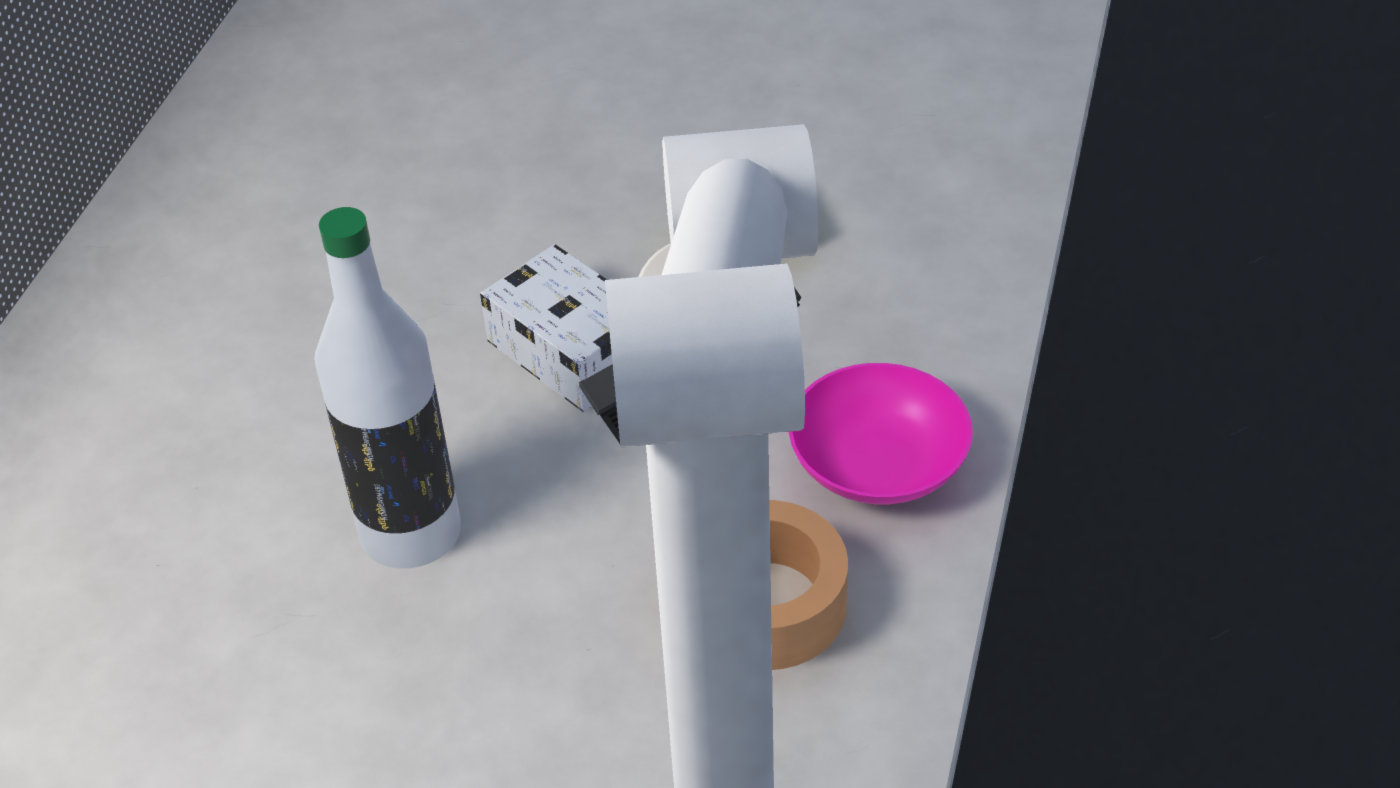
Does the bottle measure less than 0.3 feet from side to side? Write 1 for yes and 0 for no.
1
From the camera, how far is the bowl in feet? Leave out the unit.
4.9
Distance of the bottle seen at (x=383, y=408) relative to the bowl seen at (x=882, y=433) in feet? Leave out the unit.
1.3
